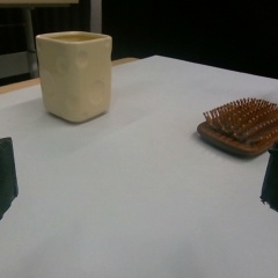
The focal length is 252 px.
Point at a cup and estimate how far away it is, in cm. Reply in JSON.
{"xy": [76, 74], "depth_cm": 31.5}
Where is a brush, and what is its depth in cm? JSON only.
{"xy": [246, 124], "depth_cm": 30.4}
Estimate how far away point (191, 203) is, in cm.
22.7
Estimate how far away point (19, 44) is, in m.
1.956
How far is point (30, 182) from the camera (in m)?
0.243
